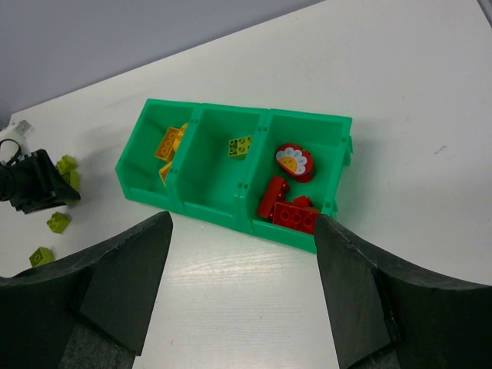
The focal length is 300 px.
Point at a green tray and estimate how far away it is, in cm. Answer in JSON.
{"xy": [214, 187], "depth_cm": 51.6}
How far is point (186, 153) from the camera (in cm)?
46.4
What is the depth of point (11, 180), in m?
0.483
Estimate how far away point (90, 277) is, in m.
0.076
